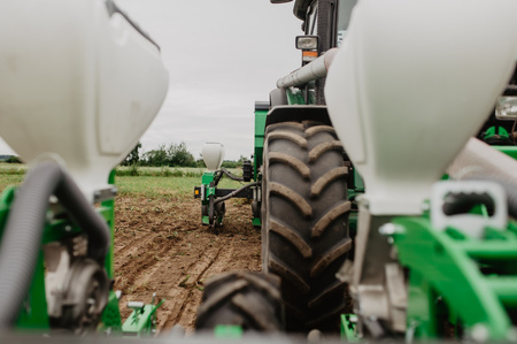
Let me know the depth of the tractor rear wheel at (306, 221).
The distance from the camera to the tractor rear wheel at (306, 221) comes out to 494 cm.
Let me know the depth of the spot at (334, 4).
The distance from the camera to the spot at (334, 4) comes out to 691 cm.
Let me know the depth of the spot at (288, 150).
The distance from the camera to the spot at (288, 150) comes out to 522 cm.
Let me know the depth of the spot at (375, 231).
The distance from the camera to the spot at (375, 231) comes out to 436 cm.
